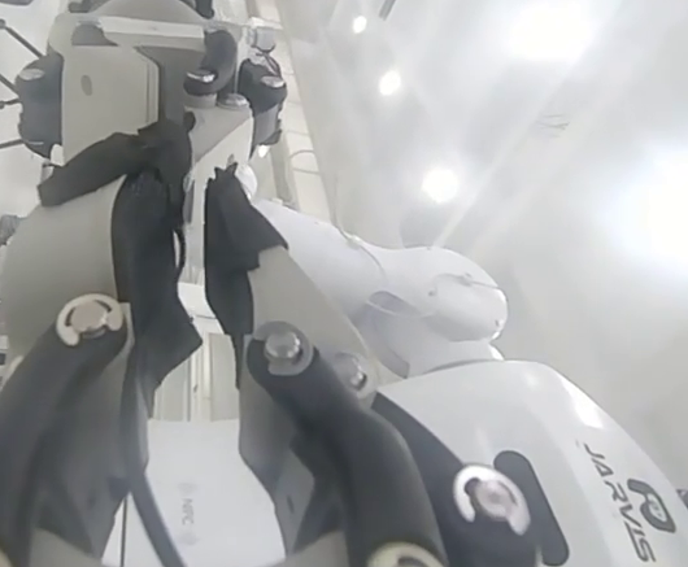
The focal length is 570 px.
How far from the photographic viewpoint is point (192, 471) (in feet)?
1.357

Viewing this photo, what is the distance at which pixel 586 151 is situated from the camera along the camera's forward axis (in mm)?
4835

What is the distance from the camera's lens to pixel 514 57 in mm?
5193

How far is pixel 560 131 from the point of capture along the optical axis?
16.278 feet

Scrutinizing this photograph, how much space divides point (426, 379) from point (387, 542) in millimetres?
457

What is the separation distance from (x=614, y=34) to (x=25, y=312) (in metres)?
5.278

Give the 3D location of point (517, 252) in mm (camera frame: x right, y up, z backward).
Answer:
(1330, 321, -5307)

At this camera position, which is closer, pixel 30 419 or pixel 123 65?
pixel 30 419

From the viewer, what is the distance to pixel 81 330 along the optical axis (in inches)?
3.47

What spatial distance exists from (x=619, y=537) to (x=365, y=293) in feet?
0.846

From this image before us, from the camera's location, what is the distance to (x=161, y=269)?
0.385 feet

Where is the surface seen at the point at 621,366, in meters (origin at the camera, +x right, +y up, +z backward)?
(1.805, -0.505, -4.756)

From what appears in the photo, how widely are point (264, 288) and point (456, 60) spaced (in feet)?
19.784

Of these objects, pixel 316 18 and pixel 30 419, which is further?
pixel 316 18

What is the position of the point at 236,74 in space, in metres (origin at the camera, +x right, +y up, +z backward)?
(-0.035, 0.068, -0.176)

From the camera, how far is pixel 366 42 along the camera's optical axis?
20.806ft

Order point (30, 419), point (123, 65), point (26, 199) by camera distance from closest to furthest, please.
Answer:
point (30, 419)
point (123, 65)
point (26, 199)

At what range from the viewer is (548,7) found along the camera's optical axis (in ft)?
16.275

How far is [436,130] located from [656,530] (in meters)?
5.688

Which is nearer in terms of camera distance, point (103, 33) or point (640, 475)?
point (103, 33)

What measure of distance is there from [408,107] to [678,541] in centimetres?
590.7

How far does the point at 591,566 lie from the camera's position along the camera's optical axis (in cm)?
41.7

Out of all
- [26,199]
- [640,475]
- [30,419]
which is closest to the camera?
[30,419]
